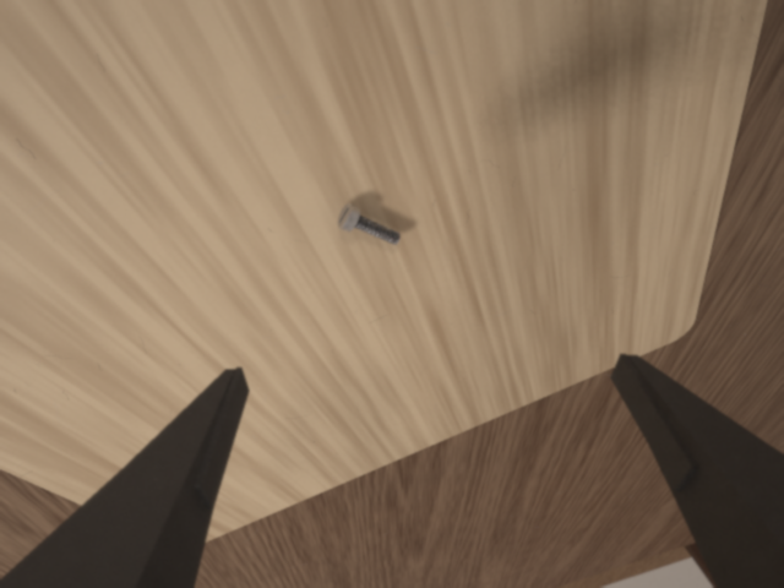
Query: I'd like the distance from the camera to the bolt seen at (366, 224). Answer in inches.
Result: Roughly 7.1 inches.
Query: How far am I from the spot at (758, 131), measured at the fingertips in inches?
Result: Roughly 8.9 inches.
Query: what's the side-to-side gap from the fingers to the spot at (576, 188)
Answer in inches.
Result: Around 3.2 inches right.
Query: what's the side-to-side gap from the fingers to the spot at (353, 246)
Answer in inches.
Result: Probably 1.0 inches left.
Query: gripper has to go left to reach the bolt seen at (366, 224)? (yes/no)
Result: yes
